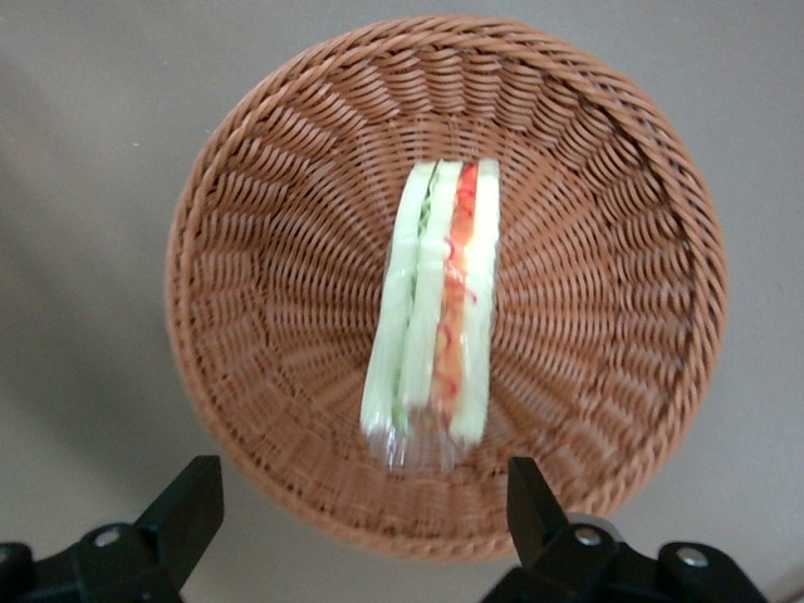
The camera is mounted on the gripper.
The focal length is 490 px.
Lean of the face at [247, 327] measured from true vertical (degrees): 36 degrees
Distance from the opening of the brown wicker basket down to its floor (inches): 2 inches
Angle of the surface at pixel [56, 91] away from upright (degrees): 90 degrees
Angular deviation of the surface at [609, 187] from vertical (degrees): 35 degrees
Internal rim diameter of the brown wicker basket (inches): 11 inches
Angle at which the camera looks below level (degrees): 77 degrees
